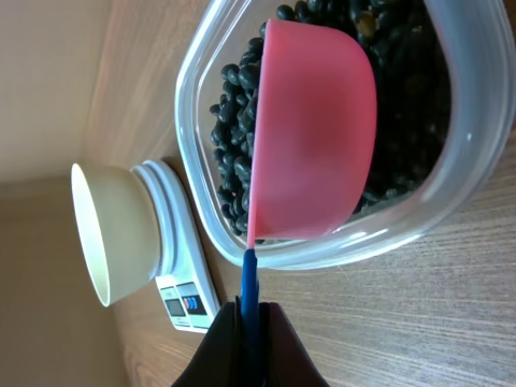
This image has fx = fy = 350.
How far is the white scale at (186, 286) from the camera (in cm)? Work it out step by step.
Real size ≈ 20.8 cm
Opposite edges: (147, 162), (199, 331)
Apparent size = √((199 - 147)² + (331 - 162)²) = 177 px
Distance from the camera = focal length · real size / apparent size = 350 · 20.8 / 177 = 41.1 cm
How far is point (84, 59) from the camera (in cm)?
60.4
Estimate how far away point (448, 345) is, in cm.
17.0
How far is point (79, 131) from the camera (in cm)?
85.3
